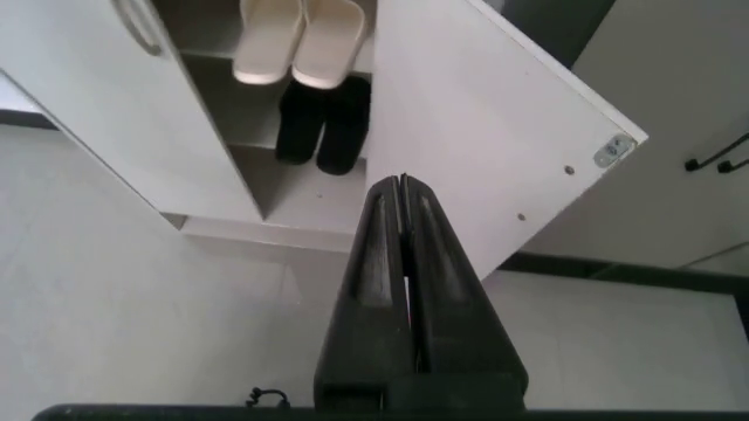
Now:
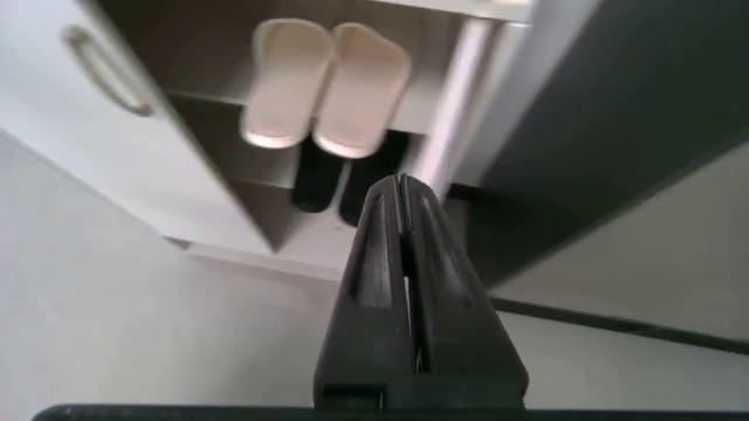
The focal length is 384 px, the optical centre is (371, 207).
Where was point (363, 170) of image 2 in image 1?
[336, 122]
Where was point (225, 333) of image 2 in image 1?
[221, 298]
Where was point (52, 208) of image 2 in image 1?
[54, 198]
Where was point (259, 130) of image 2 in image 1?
[248, 70]
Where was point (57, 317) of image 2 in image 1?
[63, 292]
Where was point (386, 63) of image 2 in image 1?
[348, 20]
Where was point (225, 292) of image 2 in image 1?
[219, 262]
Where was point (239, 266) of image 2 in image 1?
[232, 239]
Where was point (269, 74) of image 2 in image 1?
[253, 29]
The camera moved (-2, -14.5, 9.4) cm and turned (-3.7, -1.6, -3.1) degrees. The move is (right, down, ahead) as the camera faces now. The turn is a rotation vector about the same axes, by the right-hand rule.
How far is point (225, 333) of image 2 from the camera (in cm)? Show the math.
Match in image 1: (221, 298)
Lens distortion: small
With the camera's turn undone = (221, 298) rotated by (3.7, 1.6, 3.1) degrees = (231, 264)
Disparity in y = 264 - 333 = -69 px
Pixels from centre = 264 - 207 = 57 px
Depth = (focal length * move down - pixels from centre * move ahead) / disparity = (384 * (-14.5) - 57 * 9.4) / (-69) = (-5568 - 535.8) / (-69) = -6103.8 / (-69) = 88.5 cm
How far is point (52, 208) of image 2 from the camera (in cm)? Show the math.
Match in image 1: (54, 198)
Lens distortion: small
With the camera's turn undone = (54, 198) rotated by (3.7, 1.6, 3.1) degrees = (72, 157)
Disparity in y = 157 - 208 = -51 px
Pixels from centre = 157 - 207 = -50 px
Depth = (focal length * move down - pixels from centre * move ahead) / disparity = (384 * (-14.5) - (-50) * 9.4) / (-51) = (-5568 - (-470)) / (-51) = -5098 / (-51) = 100.0 cm
